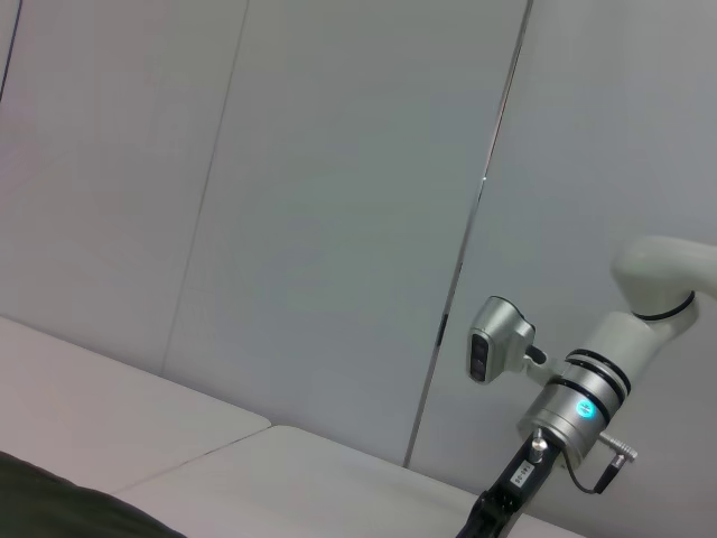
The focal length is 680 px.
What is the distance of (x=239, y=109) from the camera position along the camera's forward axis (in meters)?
0.914

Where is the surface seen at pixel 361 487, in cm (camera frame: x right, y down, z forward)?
(1.1, 23.0, 73.4)

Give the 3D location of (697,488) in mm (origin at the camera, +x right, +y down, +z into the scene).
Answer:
(372, 232, 740)

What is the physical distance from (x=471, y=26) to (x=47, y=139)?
624 mm

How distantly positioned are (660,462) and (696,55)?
17.45 inches

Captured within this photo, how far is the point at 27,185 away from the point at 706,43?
912 millimetres

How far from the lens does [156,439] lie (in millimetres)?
718

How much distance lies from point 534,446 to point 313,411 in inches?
15.15

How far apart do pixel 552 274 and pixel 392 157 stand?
0.239 metres

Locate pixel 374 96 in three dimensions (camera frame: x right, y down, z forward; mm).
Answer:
(30, -220, 856)

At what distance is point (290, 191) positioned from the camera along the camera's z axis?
889 mm

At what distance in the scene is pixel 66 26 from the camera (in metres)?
1.001

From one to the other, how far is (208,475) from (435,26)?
1.893 ft

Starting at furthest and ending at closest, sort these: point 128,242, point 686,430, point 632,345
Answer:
1. point 128,242
2. point 686,430
3. point 632,345

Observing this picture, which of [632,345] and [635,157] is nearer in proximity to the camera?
[632,345]

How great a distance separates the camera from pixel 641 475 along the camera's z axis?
0.757 metres

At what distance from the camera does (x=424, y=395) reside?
0.832 m

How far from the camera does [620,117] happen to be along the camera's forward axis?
2.515 feet

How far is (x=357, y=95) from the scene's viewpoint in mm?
863

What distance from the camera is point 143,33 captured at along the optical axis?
961 millimetres

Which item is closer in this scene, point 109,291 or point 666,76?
point 666,76

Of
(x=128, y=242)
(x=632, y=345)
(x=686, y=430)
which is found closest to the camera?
(x=632, y=345)
